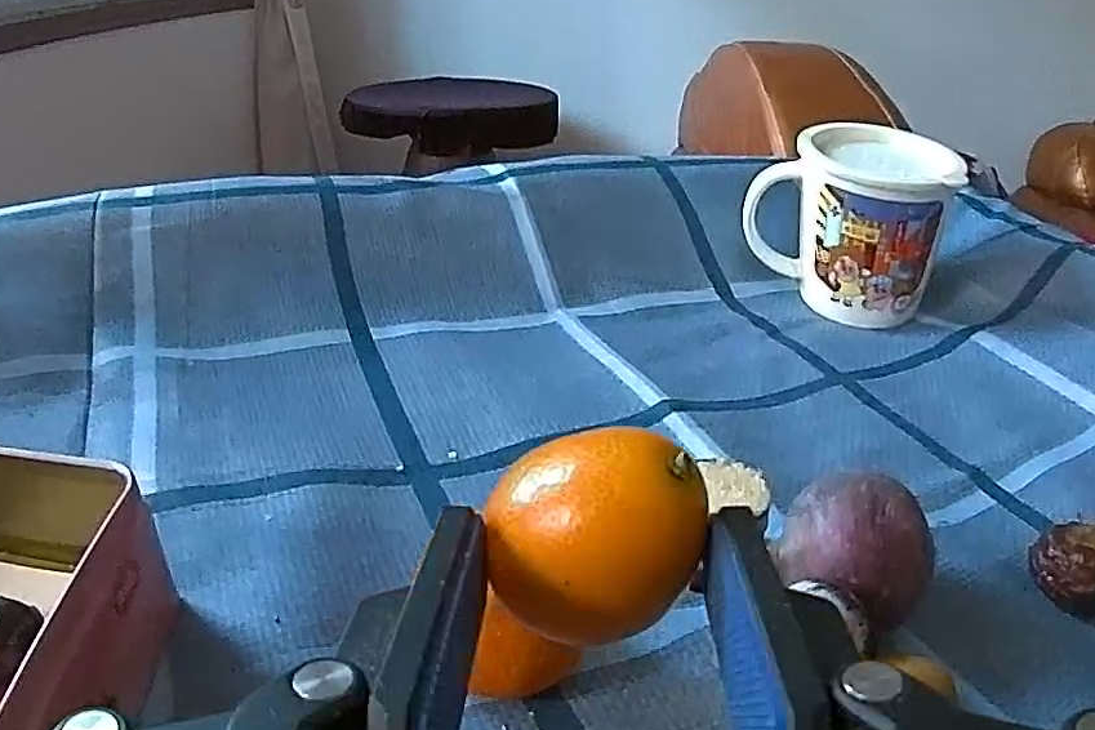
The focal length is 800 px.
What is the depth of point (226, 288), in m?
0.37
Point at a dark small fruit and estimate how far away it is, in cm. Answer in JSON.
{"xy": [1071, 561], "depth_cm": 22.6}
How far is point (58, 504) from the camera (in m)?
0.20
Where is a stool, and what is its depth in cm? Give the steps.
Position in the image: (454, 119)
Edges: (351, 133), (557, 113)
Size in the image = √((557 − 351)² + (133 − 113)²) = 207 px
Actual size ≈ 56.8 cm
Depth = focal length × actual size / size in the image = 800 × 56.8 / 207 = 219.5 cm
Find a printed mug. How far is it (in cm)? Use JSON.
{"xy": [877, 188], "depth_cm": 39.0}
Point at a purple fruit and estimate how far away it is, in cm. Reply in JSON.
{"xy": [855, 532], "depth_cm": 20.4}
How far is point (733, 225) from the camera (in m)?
0.49
